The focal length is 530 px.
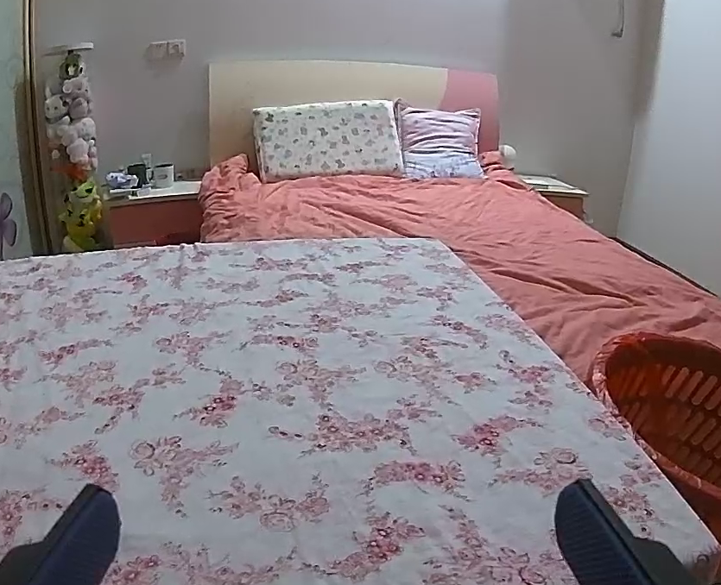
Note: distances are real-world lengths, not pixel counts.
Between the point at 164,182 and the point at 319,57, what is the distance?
0.95 m

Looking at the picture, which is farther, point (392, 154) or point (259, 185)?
point (392, 154)

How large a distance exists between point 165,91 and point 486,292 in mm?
2203

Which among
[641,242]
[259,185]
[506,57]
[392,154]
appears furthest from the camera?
[641,242]

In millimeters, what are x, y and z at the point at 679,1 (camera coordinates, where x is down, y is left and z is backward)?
(-1819, -1926, -2438)

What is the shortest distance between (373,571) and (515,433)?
0.515 feet

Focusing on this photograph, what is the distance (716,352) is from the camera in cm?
50.0

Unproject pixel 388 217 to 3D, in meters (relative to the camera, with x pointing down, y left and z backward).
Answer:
(-0.259, -0.097, -1.803)

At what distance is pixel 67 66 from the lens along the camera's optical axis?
195.2 cm

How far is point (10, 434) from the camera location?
1.008 ft

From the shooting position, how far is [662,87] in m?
2.72

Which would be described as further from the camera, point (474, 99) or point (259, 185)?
point (474, 99)

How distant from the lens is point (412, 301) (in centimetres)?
55.1

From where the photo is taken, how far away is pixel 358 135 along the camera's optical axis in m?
2.35

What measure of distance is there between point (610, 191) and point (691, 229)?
62.8 cm

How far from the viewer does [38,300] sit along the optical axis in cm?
51.5

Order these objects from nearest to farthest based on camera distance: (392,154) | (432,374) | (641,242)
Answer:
(432,374) < (392,154) < (641,242)

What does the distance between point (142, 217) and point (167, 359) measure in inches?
75.57

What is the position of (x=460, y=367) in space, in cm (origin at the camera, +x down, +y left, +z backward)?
(6.2, -8.3, -43.2)

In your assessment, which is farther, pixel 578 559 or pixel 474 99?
pixel 474 99

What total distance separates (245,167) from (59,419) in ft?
6.69

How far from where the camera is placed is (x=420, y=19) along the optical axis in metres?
2.45

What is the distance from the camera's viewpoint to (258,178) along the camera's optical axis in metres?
2.26
